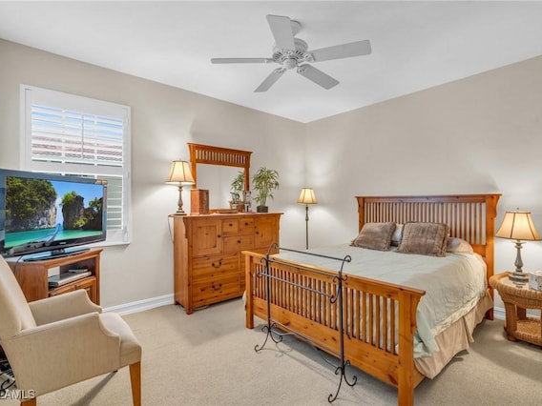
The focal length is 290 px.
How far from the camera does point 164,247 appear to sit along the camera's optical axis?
3.71 metres

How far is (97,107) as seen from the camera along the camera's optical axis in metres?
3.22

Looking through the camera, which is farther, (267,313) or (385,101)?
(385,101)

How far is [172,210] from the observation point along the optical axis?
12.4 ft

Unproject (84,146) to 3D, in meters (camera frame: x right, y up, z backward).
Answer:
(-2.01, 0.61, -3.16)

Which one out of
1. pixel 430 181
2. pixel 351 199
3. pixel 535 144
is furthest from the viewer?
pixel 351 199

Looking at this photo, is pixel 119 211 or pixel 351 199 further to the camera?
pixel 351 199

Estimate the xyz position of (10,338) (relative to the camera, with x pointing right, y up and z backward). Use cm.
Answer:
(-129, -68, -146)

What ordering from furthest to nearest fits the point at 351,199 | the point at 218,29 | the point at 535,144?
1. the point at 351,199
2. the point at 535,144
3. the point at 218,29

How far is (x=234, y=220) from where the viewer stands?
3.77m

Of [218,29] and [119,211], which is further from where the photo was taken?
[119,211]

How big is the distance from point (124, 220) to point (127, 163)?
2.20 feet

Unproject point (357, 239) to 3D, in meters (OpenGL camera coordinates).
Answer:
(1.12, -0.47, -3.73)

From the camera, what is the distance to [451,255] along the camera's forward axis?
300 centimetres

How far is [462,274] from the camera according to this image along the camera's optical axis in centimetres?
263

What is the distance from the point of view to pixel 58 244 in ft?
8.08

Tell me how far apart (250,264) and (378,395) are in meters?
1.54

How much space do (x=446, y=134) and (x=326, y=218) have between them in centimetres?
220

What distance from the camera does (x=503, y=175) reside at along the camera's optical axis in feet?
10.5

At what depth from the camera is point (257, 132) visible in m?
4.70

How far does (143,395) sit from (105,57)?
124 inches

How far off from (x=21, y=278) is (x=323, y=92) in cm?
377

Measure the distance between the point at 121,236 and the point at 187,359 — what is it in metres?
1.69
